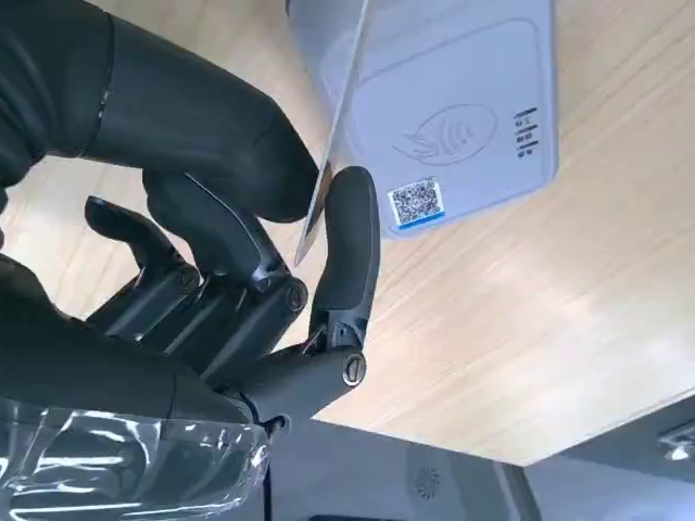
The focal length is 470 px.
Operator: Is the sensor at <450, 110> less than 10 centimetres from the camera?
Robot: No
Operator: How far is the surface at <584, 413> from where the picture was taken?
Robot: 49.8 centimetres
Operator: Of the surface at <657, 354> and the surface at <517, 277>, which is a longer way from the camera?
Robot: The surface at <657, 354>
